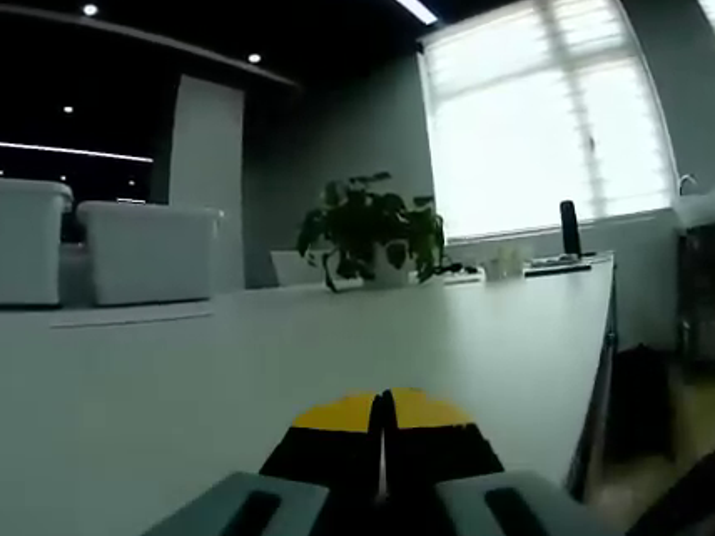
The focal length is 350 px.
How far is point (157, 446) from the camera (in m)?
0.11
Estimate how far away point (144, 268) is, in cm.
69.5
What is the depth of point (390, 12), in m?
2.93
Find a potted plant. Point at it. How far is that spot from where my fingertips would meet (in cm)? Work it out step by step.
Where the fingertips would meet: pixel (376, 354), depth ~ 12.4 cm
Potted plant: pixel (375, 234), depth ~ 94.7 cm
Ahead = object depth - fingertip depth = 94.7 - 12.4 = 82.3 cm
Right of the fingertips ~ -1.9 cm
Down from the fingertips ~ -0.9 cm
Total distance = sqrt(ahead**2 + right**2 + down**2) = sqrt(82.3**2 + (-1.9)**2 + (-0.9)**2) = 82.3 cm
